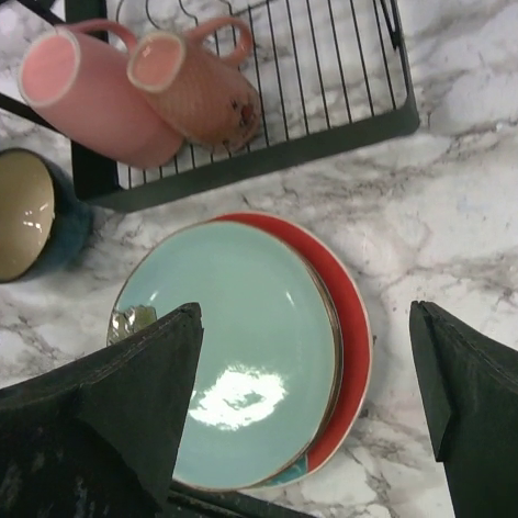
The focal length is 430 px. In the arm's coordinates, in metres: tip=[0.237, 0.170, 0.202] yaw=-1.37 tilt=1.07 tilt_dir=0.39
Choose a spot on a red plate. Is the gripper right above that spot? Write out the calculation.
Red plate: at (355, 321)
Where the gripper would land: (402, 321)
Error right in the image ≈ -0.028 m
Error up in the image ≈ 0.001 m
Image right, in the arm's axes = (cos(yaw), sin(yaw)) = (cos(-1.37), sin(-1.37)) = (0.199, -0.980)
Image up, in the arm's axes = (-sin(yaw), cos(yaw)) = (0.980, 0.199)
Move = error right · image right + error up · image up = -0.028 · (0.199, -0.980) + 0.001 · (0.980, 0.199) = (-0.005, 0.028) m
New position = tip + move = (0.237, 0.170) + (-0.005, 0.028) = (0.232, 0.198) m
Length of the move = √((-0.005)² + 0.028²) = 0.028 m
Lined up (within 0.02 m)? 0.028 ≥ 0.02, so no
